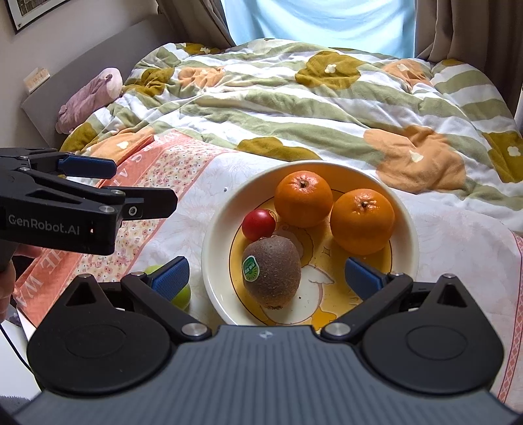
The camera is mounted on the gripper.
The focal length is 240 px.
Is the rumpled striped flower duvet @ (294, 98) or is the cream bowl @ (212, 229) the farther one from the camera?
the rumpled striped flower duvet
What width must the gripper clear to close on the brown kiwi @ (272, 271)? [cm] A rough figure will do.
5 cm
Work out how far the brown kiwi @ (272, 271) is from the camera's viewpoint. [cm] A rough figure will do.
19 cm
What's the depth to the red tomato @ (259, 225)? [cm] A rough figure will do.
24 cm
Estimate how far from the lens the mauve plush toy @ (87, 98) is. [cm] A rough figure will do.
84 cm
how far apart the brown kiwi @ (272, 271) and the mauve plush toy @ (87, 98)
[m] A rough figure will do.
1.19 m
